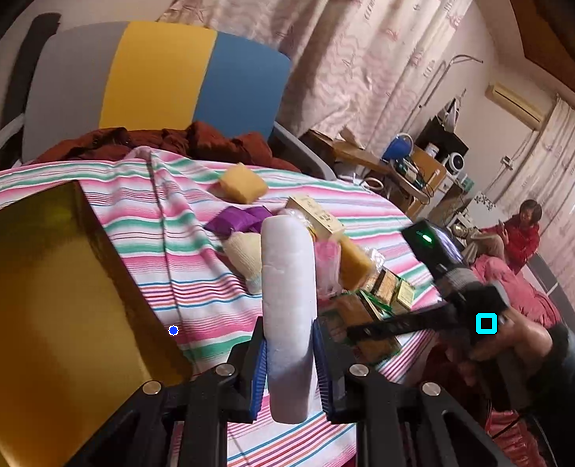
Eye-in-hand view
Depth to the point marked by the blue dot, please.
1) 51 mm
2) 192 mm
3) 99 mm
2
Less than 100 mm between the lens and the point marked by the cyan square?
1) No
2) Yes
1
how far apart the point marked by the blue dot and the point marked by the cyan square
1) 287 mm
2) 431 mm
1
